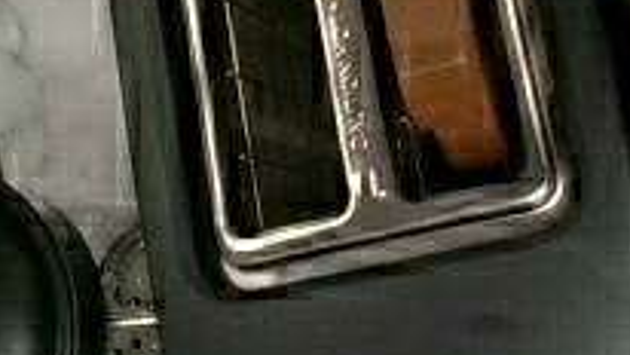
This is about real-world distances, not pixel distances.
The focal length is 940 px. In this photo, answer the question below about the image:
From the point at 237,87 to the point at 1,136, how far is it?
0.263m

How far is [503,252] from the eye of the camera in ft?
0.765

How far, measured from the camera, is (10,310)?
0.870 feet

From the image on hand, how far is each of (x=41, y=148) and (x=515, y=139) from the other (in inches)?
12.94

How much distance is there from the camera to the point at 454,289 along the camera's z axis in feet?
0.778

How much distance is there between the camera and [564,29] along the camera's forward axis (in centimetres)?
22.9

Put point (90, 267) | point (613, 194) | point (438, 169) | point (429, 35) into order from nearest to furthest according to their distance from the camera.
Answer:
point (429, 35) → point (613, 194) → point (438, 169) → point (90, 267)

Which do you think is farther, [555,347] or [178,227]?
[178,227]

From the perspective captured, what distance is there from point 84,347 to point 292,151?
0.319ft

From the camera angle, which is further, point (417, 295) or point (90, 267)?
point (90, 267)

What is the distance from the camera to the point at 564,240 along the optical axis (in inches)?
8.94

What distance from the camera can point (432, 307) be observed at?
0.784 ft

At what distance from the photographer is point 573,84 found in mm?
227

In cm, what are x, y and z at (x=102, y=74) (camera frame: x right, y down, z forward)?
(-10.9, -5.3, 49.7)

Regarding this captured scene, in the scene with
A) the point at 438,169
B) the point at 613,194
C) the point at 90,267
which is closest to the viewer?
the point at 613,194

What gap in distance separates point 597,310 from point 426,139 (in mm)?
65

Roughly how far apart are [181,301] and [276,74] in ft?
0.326

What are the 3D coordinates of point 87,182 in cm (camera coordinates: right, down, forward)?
(-11.4, 0.2, 49.3)

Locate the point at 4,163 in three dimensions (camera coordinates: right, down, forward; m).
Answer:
(-0.160, -0.008, 0.512)

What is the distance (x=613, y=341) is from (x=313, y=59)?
0.623ft

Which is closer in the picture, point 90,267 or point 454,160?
point 454,160

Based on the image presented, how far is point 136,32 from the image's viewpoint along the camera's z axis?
0.278 metres

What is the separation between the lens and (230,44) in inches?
11.71
